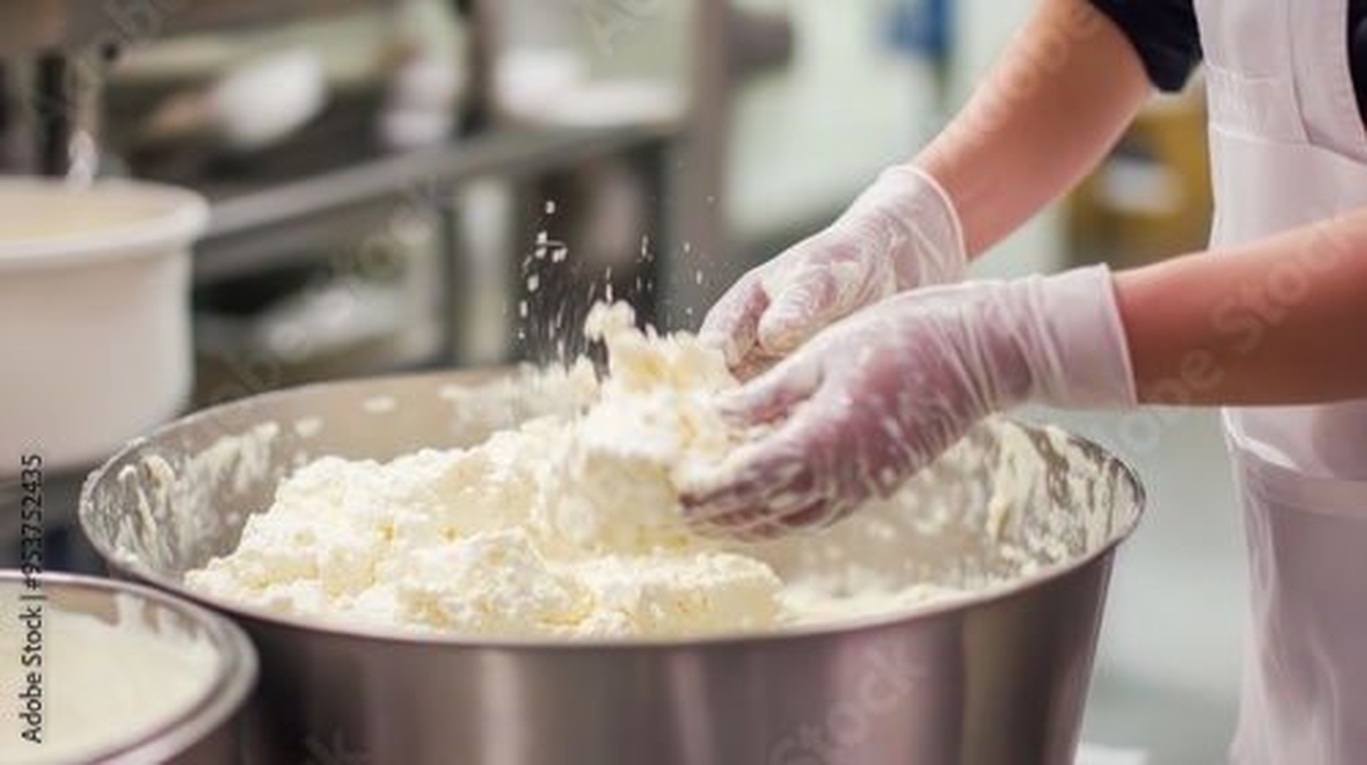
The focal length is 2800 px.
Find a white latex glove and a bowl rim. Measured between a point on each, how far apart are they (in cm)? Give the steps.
White latex glove: at (909, 397), depth ≈ 128.5 cm
Bowl rim: at (586, 646), depth ≈ 120.0 cm
Gap in the image plane ≈ 18.0 cm
Depth gap = 128.5 − 120.0 = 8.5 cm
Distance = √(gap in the image plane² + depth gap²) = √(18.0² + 8.5²) = 19.9 cm
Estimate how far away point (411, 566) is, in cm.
135.6
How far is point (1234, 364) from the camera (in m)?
1.315
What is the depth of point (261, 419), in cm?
144.9
